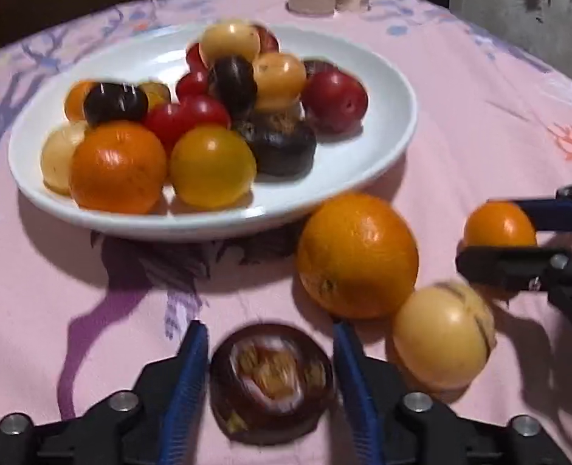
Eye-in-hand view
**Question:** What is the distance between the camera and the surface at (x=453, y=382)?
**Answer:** approx. 11.4cm

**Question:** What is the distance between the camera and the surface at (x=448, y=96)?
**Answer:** approx. 28.7cm

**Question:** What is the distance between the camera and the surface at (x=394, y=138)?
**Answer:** approx. 18.3cm

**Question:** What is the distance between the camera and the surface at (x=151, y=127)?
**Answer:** approx. 16.6cm

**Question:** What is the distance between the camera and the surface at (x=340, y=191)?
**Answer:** approx. 14.6cm

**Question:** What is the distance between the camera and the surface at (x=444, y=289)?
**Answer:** approx. 12.4cm

